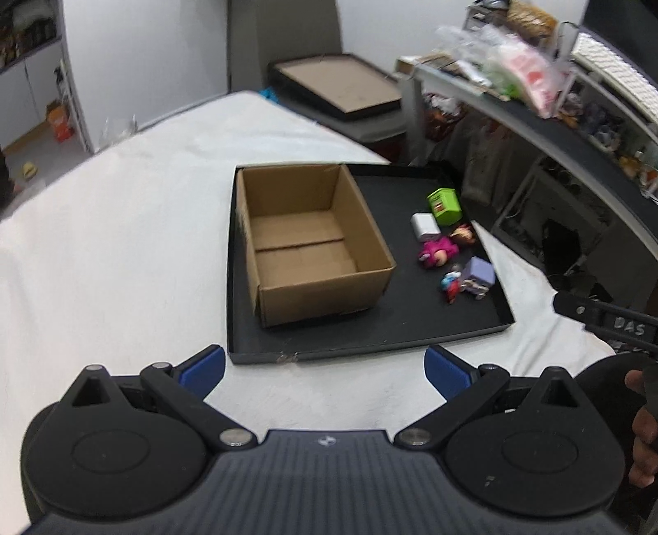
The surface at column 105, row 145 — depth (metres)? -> 1.148 metres.
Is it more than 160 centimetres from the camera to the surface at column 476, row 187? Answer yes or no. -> No.
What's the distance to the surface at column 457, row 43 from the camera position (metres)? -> 0.434 metres.
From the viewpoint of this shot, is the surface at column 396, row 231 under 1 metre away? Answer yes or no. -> Yes.
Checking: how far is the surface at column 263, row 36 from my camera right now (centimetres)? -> 71.4 centimetres.
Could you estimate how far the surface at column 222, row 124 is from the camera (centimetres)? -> 63.9 centimetres.
